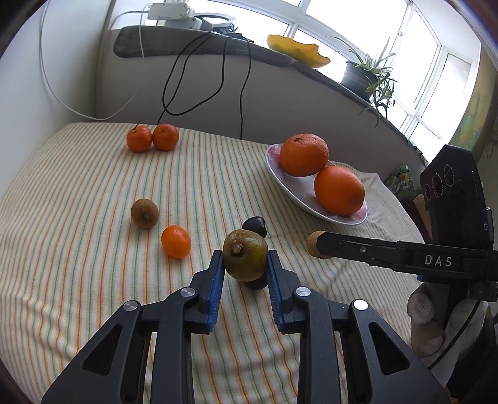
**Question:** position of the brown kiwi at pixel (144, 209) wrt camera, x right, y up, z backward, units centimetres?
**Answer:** [-8.5, -0.2, -14.6]

